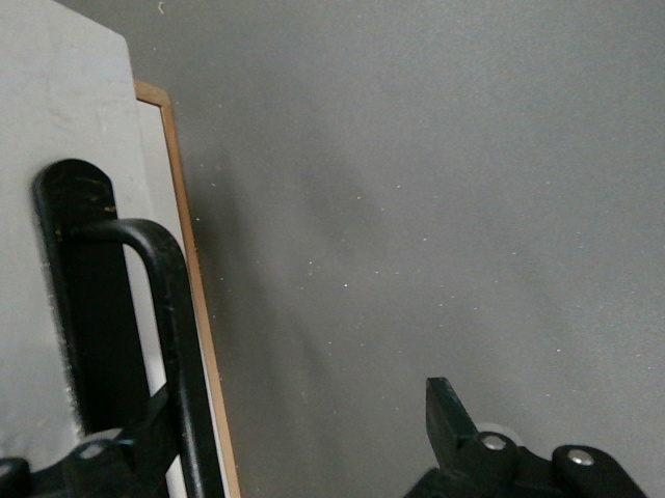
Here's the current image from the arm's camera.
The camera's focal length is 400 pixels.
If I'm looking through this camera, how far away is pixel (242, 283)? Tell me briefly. The camera sees pixel (242, 283) at a depth of 29.8 cm.
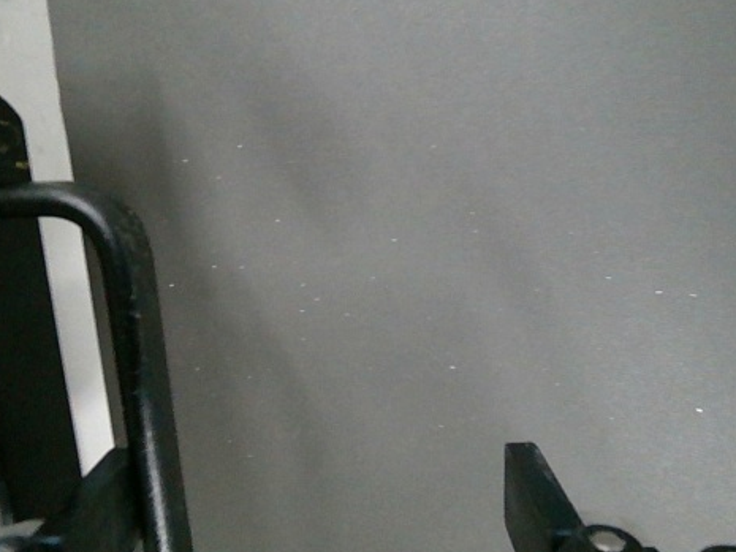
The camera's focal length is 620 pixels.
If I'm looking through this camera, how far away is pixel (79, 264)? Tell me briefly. The camera sees pixel (79, 264) at a depth of 16.5 cm.
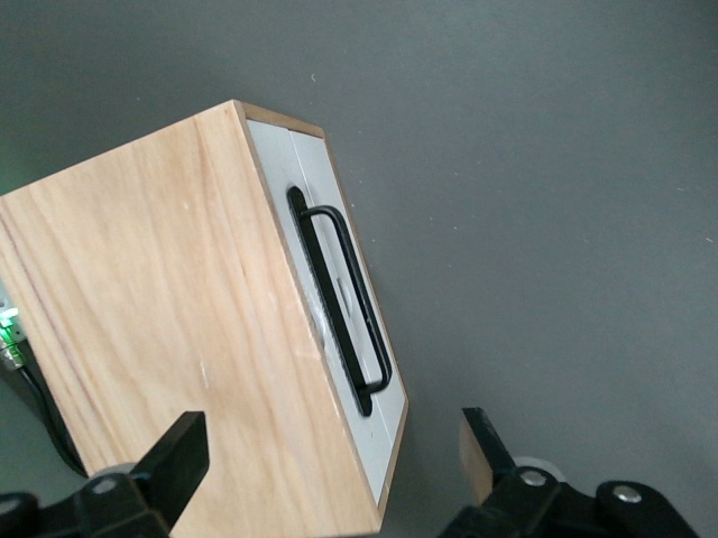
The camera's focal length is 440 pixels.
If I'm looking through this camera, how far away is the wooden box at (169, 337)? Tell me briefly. The camera sees the wooden box at (169, 337) at a depth of 34.3 cm.
